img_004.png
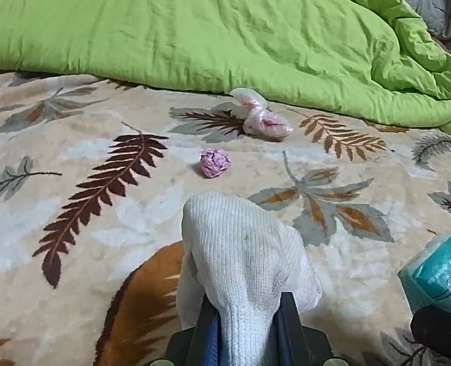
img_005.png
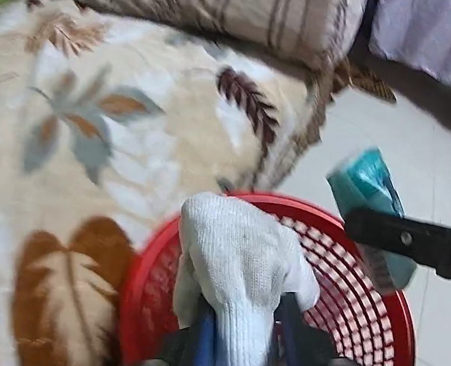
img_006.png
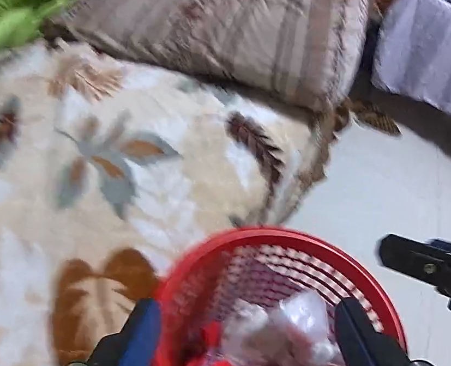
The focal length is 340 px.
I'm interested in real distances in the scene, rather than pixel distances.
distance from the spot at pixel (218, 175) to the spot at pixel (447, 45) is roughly 66.7 in
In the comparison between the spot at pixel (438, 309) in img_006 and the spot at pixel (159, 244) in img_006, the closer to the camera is the spot at pixel (159, 244) in img_006.
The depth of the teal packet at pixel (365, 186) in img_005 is 6.2 in.
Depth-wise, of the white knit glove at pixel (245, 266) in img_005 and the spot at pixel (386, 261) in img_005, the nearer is the white knit glove at pixel (245, 266) in img_005.
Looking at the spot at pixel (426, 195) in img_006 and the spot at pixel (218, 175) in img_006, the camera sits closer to the spot at pixel (218, 175) in img_006.
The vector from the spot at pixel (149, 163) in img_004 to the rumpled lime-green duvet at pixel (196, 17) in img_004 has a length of 13.6 in.
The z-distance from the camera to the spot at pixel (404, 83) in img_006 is 62.4 in.
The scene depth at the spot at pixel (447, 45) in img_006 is 53.7 in.
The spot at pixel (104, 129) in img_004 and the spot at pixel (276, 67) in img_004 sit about 12.9 in from each other.
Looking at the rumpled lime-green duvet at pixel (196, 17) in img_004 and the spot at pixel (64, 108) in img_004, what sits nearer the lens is the spot at pixel (64, 108) in img_004.
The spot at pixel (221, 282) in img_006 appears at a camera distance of 12.2 in.
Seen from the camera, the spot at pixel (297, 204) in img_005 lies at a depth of 10.5 in.
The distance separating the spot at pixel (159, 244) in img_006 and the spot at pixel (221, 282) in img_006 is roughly 2.9 in.
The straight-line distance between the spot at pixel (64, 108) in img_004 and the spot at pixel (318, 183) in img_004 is 13.6 in.
